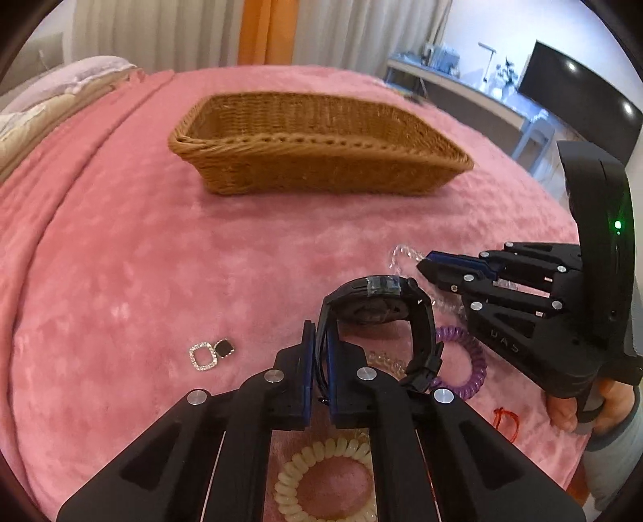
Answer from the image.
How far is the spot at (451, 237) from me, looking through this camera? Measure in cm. Estimated at 21.5 cm.
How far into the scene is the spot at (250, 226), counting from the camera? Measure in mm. 181 mm from the camera.
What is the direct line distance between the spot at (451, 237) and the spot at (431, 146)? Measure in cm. ~12.7 cm
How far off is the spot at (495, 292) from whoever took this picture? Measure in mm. 116 mm or so.
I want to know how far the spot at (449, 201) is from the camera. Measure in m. Looks like 0.259 m.
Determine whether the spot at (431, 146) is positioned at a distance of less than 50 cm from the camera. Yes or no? Yes
